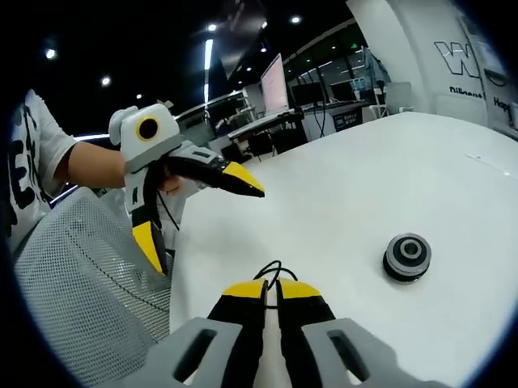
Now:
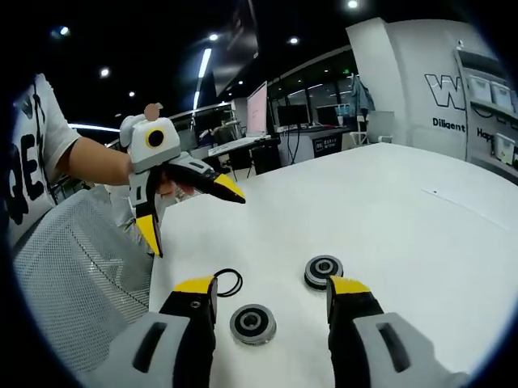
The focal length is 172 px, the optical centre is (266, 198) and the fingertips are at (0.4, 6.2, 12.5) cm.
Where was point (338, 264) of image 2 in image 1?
[426, 246]
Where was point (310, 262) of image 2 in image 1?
[392, 243]
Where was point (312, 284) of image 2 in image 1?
[393, 274]
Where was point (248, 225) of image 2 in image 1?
[276, 212]
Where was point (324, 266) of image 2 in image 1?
[411, 248]
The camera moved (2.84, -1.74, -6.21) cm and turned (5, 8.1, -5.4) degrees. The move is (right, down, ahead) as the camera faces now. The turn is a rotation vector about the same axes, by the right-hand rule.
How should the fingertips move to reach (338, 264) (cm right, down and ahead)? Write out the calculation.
Same point in image 1: (426, 246)
Lens distortion: too large to triangulate
Depth ≈ 16.4 cm
Right of the camera ≈ 7.8 cm
Down from the camera ≈ 7.2 cm
Offset = (right, down, depth) - fingertips = (7.8, 7.2, 16.4) - (0.4, 6.2, 12.5) = (7.4, 1.0, 3.9) cm
Between the fingers? no
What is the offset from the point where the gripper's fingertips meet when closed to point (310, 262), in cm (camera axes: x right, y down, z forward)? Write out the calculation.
Same point in image 1: (392, 243)
Lens distortion: too large to triangulate
Depth ≈ 18.0 cm
Right of the camera ≈ 4.9 cm
Down from the camera ≈ 7.3 cm
Offset = (right, down, depth) - fingertips = (4.9, 7.3, 18.0) - (0.4, 6.2, 12.5) = (4.5, 1.1, 5.5) cm
Between the fingers? no
